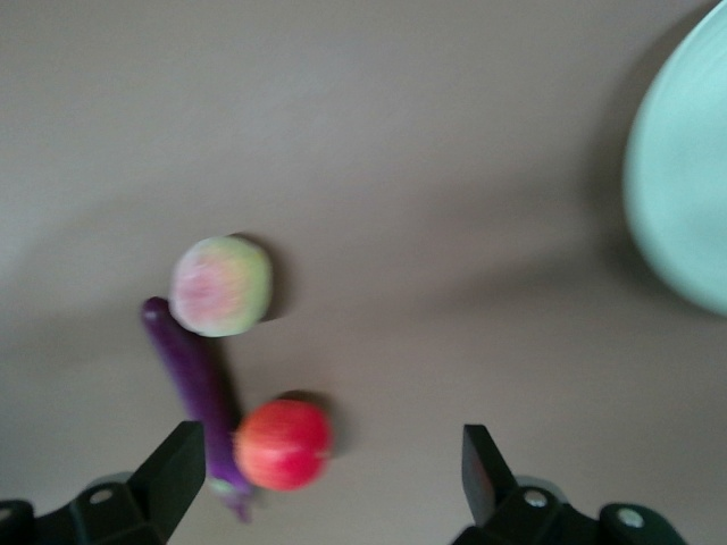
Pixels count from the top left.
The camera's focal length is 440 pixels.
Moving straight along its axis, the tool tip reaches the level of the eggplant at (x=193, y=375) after 22 centimeters.
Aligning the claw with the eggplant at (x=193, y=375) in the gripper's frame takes 14 centimeters left and 5 centimeters down.
